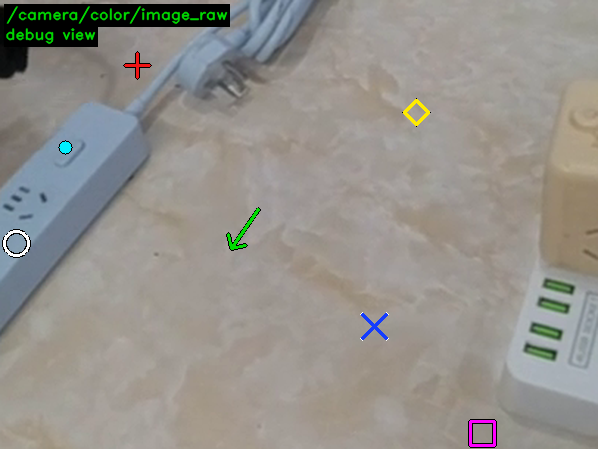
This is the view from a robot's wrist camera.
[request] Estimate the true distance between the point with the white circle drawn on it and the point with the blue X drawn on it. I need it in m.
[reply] Somewhere around 0.177 metres.
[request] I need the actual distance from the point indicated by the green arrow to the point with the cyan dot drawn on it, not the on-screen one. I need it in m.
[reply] I'd say 0.107 metres.
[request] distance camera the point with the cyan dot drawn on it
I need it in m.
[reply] About 0.389 metres.
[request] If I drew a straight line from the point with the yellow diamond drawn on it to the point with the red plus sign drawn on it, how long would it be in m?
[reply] Roughly 0.181 metres in a straight line.
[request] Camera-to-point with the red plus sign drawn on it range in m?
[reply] About 0.467 metres.
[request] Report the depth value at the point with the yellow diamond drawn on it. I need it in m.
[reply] About 0.409 metres.
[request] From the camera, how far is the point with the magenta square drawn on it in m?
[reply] I'd estimate 0.295 metres.
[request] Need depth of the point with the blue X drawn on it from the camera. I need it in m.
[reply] The camera is 0.332 metres from the point with the blue X drawn on it.
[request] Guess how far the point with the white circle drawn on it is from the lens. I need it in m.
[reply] The depth is 0.353 metres.
